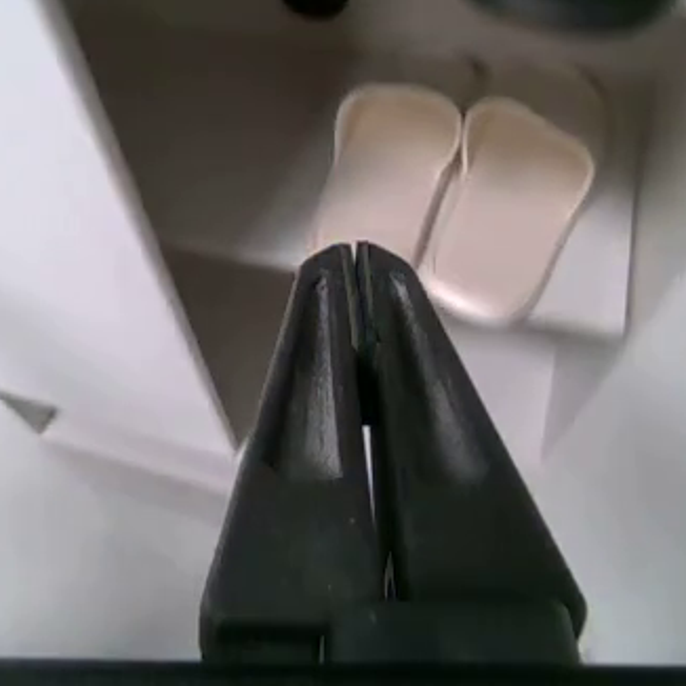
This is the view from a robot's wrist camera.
<question>How wide must the gripper open to fit around the white slipper near (516, 192)?</question>
<answer>8.8 cm</answer>
<question>How much distance separates the camera from the white slipper near (516, 192)?</question>
<answer>49.8 cm</answer>
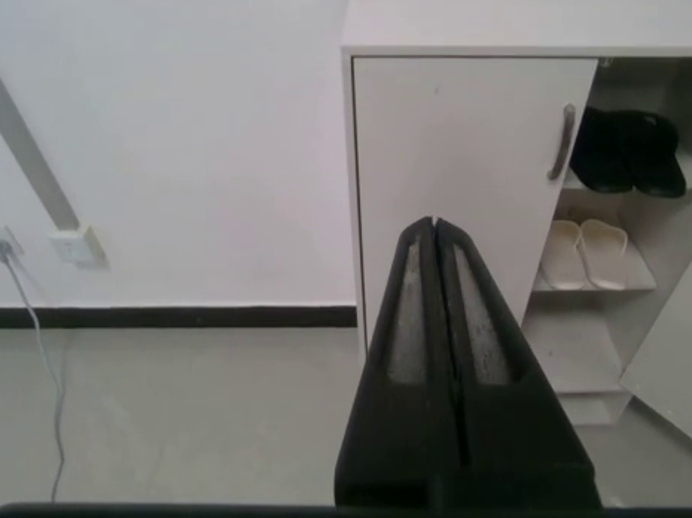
<question>How much distance separates the camera from the metal handle?</question>
<answer>56.3 cm</answer>
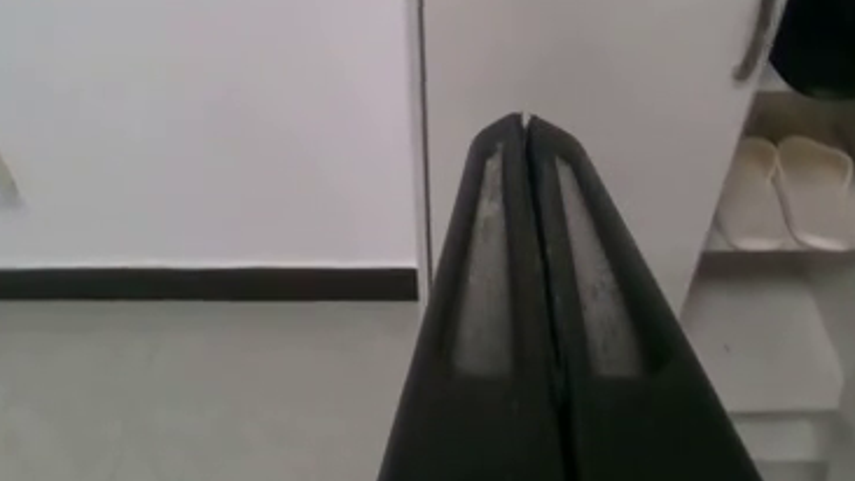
<question>How much distance separates the camera from the white slipper near (816, 166)?</question>
<answer>93.7 cm</answer>
